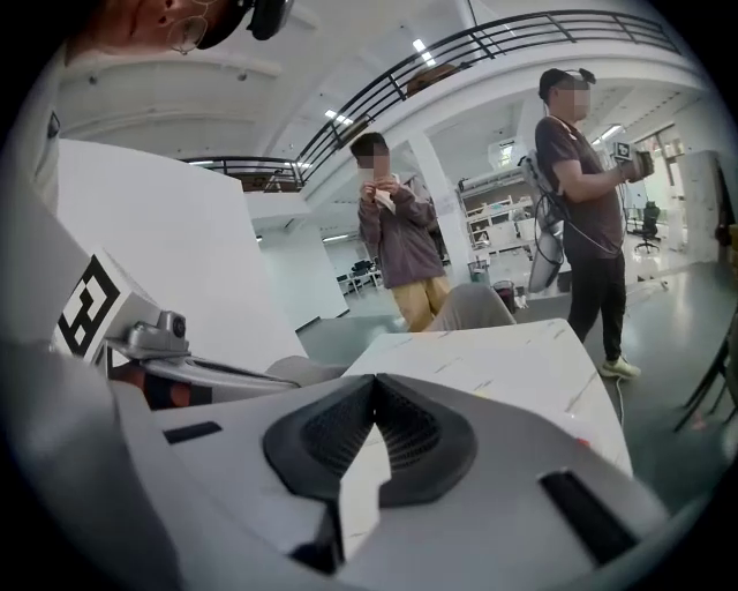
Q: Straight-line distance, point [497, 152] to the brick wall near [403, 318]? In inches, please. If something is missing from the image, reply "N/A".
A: N/A
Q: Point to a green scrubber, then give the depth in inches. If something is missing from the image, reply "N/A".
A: N/A
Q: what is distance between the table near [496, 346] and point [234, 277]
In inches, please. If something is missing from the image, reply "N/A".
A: 54 inches
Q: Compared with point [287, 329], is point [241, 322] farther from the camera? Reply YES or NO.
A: NO
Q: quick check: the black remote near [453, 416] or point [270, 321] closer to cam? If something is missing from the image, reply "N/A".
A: N/A
